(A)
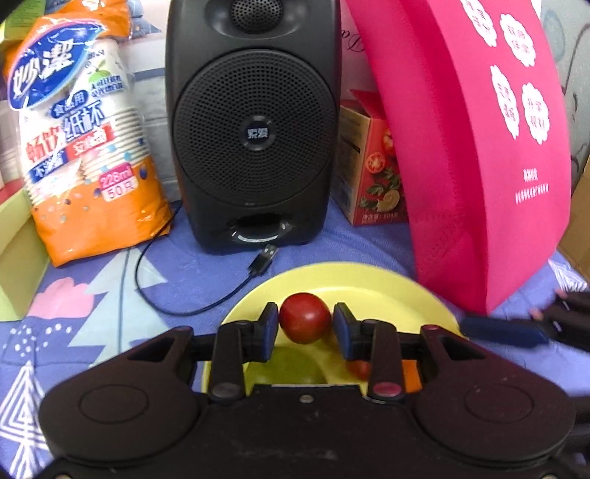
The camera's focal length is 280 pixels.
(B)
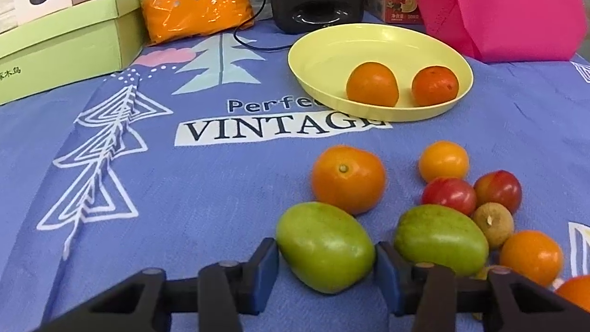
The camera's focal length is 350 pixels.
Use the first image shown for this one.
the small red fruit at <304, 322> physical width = 3cm
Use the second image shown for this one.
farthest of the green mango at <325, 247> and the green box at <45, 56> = The green box
